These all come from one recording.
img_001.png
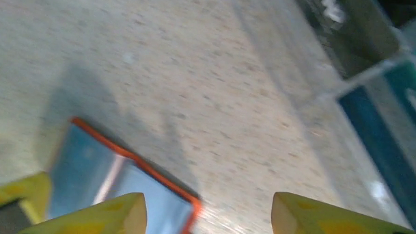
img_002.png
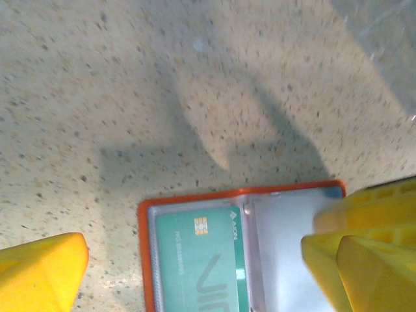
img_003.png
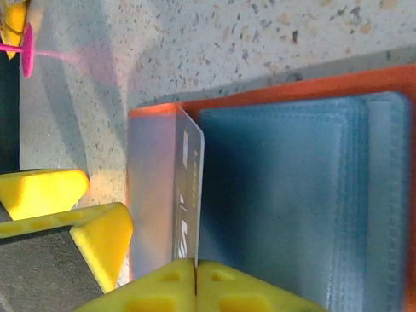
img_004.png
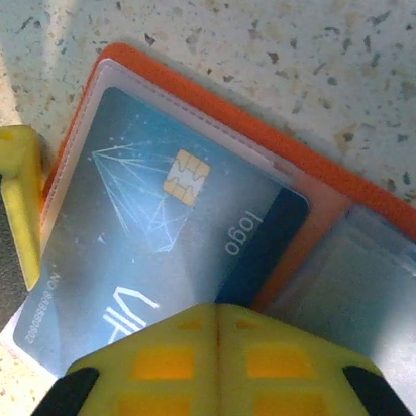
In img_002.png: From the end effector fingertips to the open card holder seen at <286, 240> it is 0.099 meters.
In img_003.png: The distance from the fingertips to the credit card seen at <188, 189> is 0.029 meters.
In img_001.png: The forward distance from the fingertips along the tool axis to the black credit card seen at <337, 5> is 0.072 meters.
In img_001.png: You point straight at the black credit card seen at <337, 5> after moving 0.064 meters to the right and 0.059 meters up.
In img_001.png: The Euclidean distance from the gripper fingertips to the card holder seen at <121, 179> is 0.151 meters.
